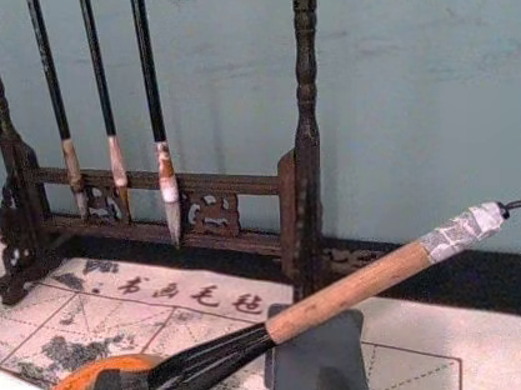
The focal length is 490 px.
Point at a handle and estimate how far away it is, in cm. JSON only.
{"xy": [476, 224], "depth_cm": 20.6}
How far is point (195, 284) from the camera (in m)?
0.42
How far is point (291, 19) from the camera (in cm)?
39.9
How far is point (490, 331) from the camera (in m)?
0.32
